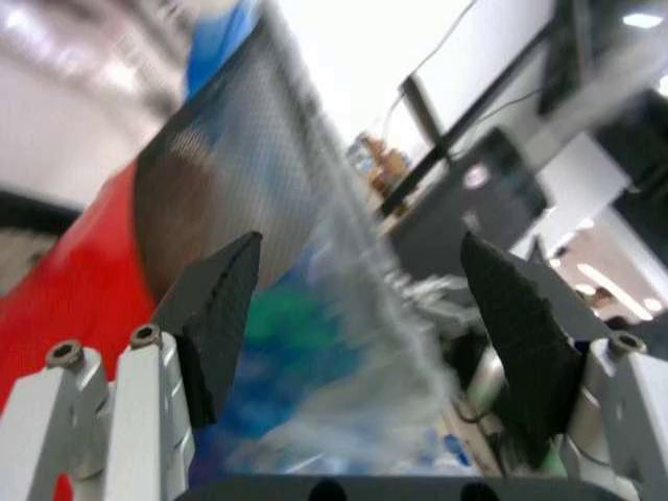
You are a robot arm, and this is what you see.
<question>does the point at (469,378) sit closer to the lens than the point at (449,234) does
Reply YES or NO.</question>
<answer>YES.</answer>
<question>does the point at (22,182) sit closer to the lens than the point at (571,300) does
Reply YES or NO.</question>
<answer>NO.</answer>
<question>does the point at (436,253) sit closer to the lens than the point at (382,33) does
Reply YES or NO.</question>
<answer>NO.</answer>
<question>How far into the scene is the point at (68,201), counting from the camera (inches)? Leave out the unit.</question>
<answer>18.1</answer>
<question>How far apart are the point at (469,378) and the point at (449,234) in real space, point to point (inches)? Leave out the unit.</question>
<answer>21.1</answer>
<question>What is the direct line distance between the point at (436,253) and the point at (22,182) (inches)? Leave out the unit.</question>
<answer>29.0</answer>
